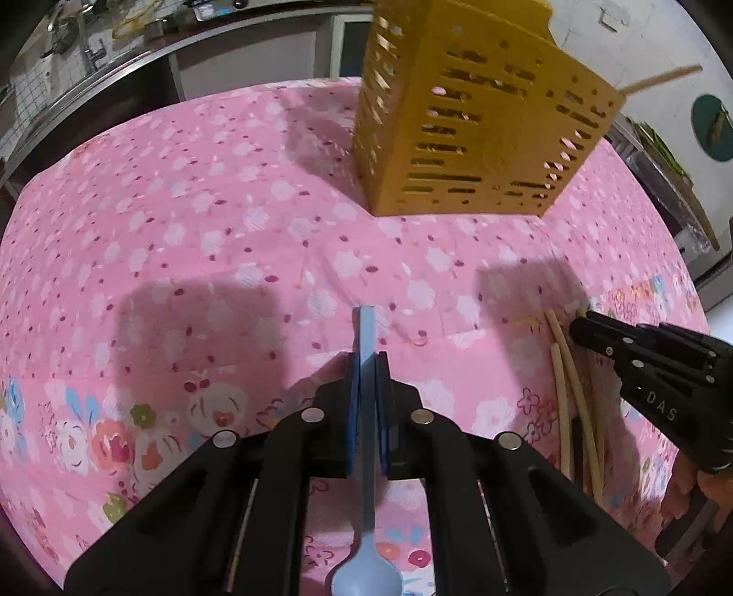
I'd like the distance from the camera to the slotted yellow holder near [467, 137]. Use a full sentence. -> From the lens, the slotted yellow holder near [467, 137] is about 12.1 centimeters away.
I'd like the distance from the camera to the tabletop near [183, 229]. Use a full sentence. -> From the lens, the tabletop near [183, 229] is about 14.2 centimeters away.
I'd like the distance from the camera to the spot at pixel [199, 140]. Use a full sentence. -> From the lens, the spot at pixel [199, 140] is about 18.0 centimeters away.
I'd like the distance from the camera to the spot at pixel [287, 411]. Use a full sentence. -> From the lens, the spot at pixel [287, 411] is about 11.3 centimeters away.
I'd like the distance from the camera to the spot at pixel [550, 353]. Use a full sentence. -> From the lens, the spot at pixel [550, 353] is about 14.2 centimeters away.
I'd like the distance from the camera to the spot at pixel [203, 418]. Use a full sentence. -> From the lens, the spot at pixel [203, 418] is about 10.3 centimeters away.
